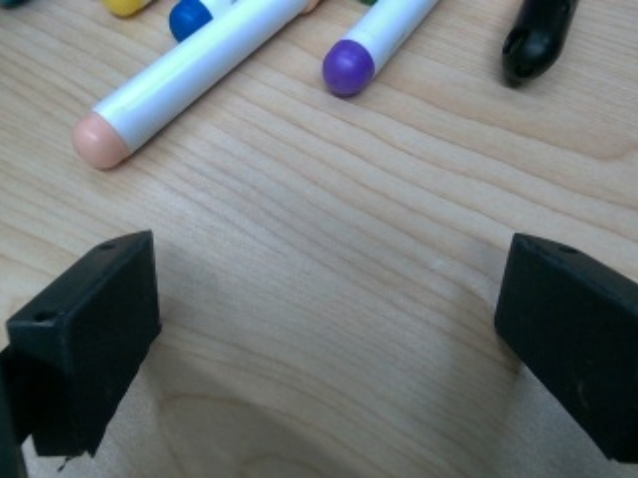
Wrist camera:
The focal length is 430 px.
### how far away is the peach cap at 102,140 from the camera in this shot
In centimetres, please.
10.9

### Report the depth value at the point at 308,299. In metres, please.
0.105

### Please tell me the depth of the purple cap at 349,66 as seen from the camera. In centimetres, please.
12.6

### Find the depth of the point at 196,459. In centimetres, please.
8.8

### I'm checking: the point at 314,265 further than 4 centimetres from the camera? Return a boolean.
True

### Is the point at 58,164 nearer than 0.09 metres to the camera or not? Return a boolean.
False

